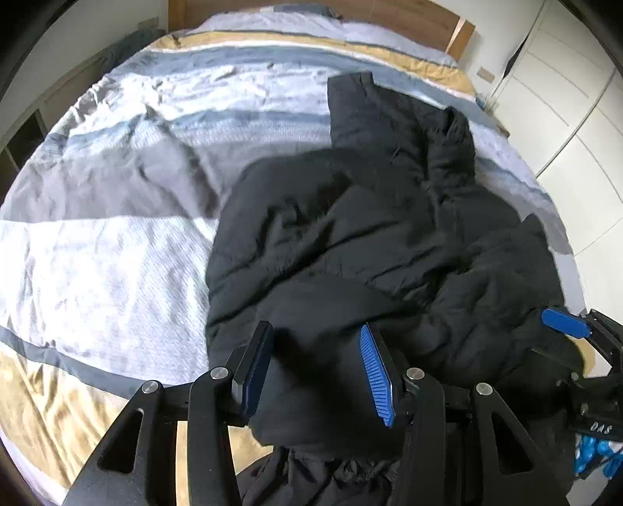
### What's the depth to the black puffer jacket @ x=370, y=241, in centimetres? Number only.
15.7

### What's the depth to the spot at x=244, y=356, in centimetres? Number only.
8.4

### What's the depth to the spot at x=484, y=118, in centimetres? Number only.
73.0

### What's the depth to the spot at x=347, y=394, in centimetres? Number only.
11.8

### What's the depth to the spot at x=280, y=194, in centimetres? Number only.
17.2

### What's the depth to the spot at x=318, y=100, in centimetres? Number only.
42.5

